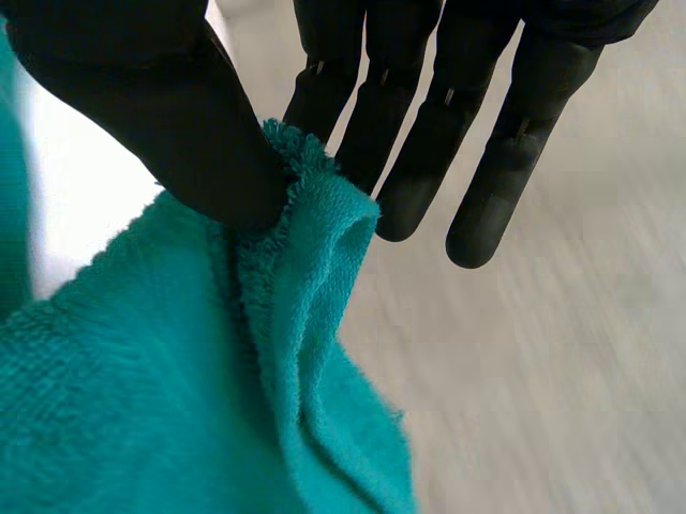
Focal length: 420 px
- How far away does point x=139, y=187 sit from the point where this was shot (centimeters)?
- ~38.2 centimeters
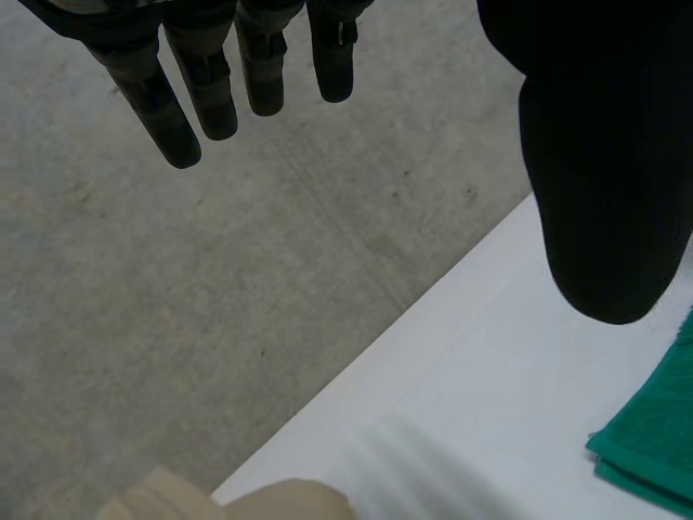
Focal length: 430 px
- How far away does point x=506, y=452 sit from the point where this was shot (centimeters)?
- ~34.1 centimeters
